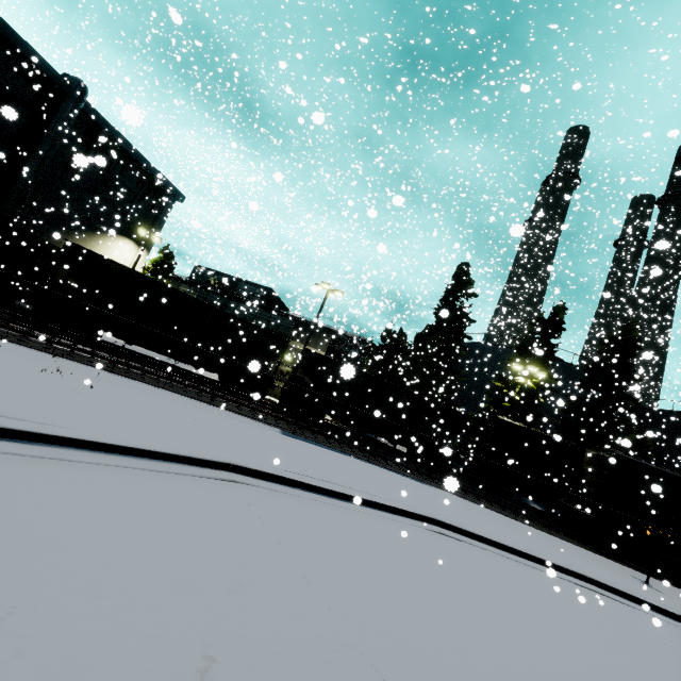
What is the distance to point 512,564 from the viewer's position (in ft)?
31.9

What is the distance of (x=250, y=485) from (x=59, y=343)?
10.7 metres

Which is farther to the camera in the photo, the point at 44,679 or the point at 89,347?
the point at 89,347

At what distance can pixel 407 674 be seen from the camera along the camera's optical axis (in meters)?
3.81

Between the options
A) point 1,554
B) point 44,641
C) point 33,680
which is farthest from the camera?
point 1,554

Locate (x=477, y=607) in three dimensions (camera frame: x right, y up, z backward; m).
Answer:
(2.49, -4.85, -6.19)

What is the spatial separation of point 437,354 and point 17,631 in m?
32.1

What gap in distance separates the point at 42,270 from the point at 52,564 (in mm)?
33031

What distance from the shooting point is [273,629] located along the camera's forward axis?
3.68 meters

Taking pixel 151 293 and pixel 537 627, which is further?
pixel 151 293

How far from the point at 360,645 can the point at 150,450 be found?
497 centimetres

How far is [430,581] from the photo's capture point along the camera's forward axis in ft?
21.2

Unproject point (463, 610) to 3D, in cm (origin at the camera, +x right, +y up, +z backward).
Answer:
(211, -463, -584)

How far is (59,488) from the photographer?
4637mm

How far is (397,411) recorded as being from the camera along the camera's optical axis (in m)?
22.4

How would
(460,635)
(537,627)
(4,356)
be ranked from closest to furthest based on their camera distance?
(460,635)
(537,627)
(4,356)

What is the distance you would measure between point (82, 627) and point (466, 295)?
3642cm

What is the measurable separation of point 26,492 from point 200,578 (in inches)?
98.2

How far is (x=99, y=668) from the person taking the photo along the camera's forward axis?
2590mm

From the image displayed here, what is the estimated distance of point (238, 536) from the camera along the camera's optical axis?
17.3 ft

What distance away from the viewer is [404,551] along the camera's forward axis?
7.39 m

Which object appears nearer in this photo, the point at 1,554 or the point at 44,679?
the point at 44,679

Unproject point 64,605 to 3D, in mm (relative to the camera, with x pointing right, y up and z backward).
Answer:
(-2411, -2318, -2973)
